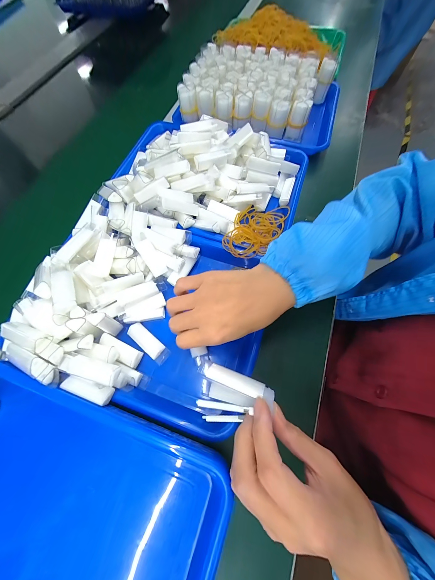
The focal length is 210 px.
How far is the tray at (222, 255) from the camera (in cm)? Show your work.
Edges: (150, 124), (289, 227)
Physical size ~ 30.2 cm
Size in pixels = sqrt((289 - 150)**2 + (227 - 124)**2) = 173 px
Distance from the camera = focal length * physical size / size in pixels = 210 * 30.2 / 173 = 36.7 cm
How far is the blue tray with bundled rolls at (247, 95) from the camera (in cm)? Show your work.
Edges: (182, 75), (326, 108)
Physical size ~ 32.3 cm
Size in pixels = sqrt((326 - 182)**2 + (108 - 75)**2) = 148 px
Distance from the camera = focal length * physical size / size in pixels = 210 * 32.3 / 148 = 45.8 cm
